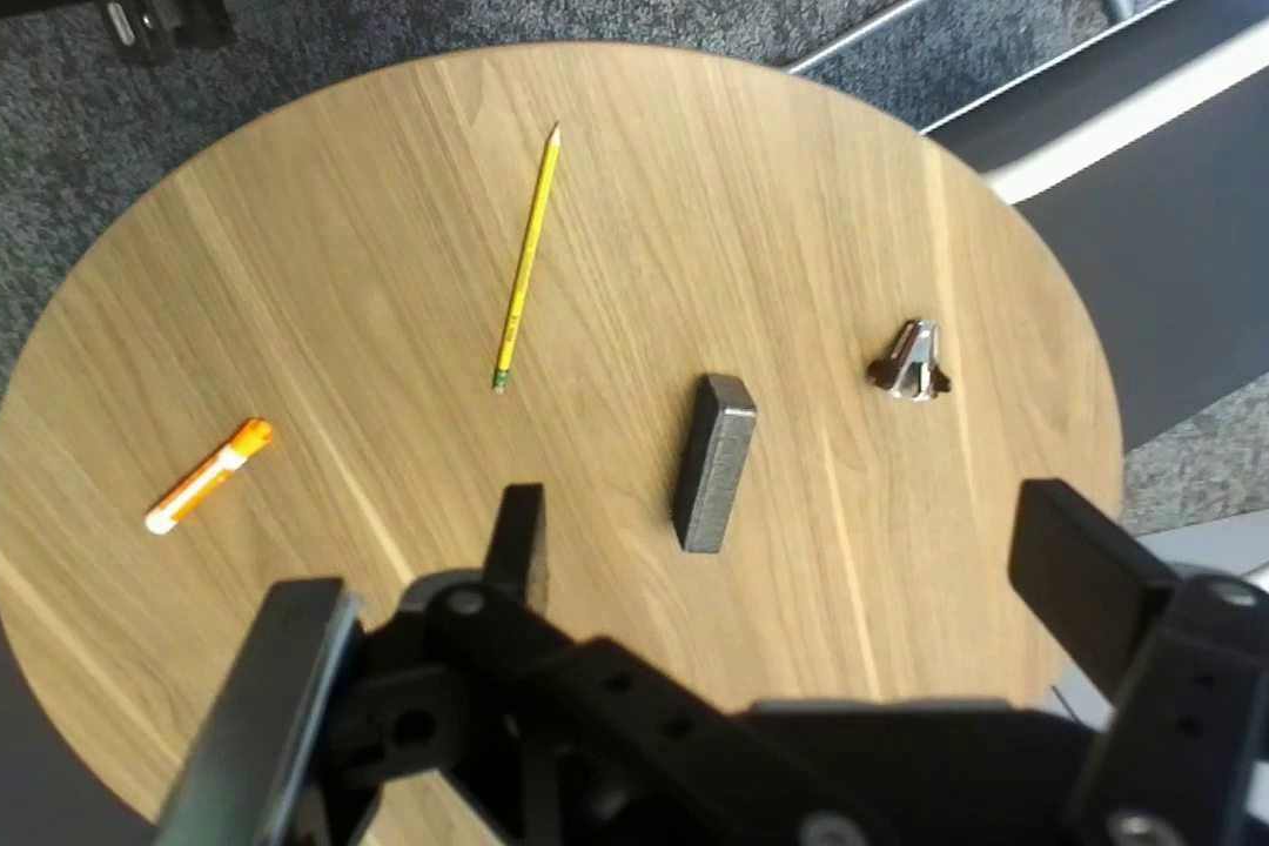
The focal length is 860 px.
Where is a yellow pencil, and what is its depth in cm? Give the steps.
Location: (554, 142)
Endpoints: (496, 392), (556, 126)
Apparent span = √((556 − 496)² + (392 − 126)²) = 273 px
Physical span ≈ 18.5 cm
Distance = focal length × physical span ÷ apparent span = 860 × 18.5 ÷ 273 = 58.3 cm
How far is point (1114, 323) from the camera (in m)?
0.96
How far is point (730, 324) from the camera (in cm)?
61.3
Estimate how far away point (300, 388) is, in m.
0.59
